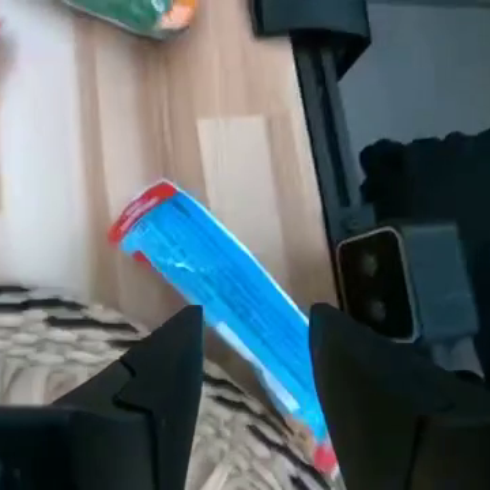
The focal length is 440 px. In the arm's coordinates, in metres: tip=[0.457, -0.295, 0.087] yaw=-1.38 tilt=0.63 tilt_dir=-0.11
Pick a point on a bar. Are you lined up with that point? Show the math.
Bar: pixel (210, 278)
Spot straight below the gripper: (214, 338)
Offset right in the picture ≈ -0.002 m
Offset up in the picture ≈ 0.022 m
Picture right, in the arm's axes = (cos(yaw), sin(yaw)) = (cos(-1.38), sin(-1.38)) = (0.190, -0.982)
Picture up, in the arm's axes = (-sin(yaw), cos(yaw)) = (0.982, 0.190)
Move = offset right × picture right + offset up × picture up = -0.002 × (0.190, -0.982) + 0.022 × (0.982, 0.190) = (0.021, 0.006) m
New position = tip + move = (0.457, -0.295) + (0.021, 0.006) = (0.478, -0.289) m
Length of the move = √(0.021² + 0.006²) = 0.022 m
Lined up (within 0.02 m)? 0.022 ≥ 0.02, so no
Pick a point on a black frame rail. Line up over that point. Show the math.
Black frame rail: pixel (317, 123)
Spot straight below the gripper: (214, 338)
Offset right in the picture ≈ 0.059 m
Offset up in the picture ≈ 0.111 m
Picture right, in the arm's axes = (cos(yaw), sin(yaw)) = (cos(-1.38), sin(-1.38)) = (0.190, -0.982)
Picture up, in the arm's axes = (-sin(yaw), cos(yaw)) = (0.982, 0.190)
Move = offset right × picture right + offset up × picture up = 0.059 × (0.190, -0.982) + 0.111 × (0.982, 0.190) = (0.120, -0.037) m
New position = tip + move = (0.457, -0.295) + (0.120, -0.037) = (0.577, -0.332) m
Length of the move = √(0.120² + (-0.037)²) = 0.126 m
Lined up to begin with (within 0.02 m)? 0.126 ≥ 0.02, so no
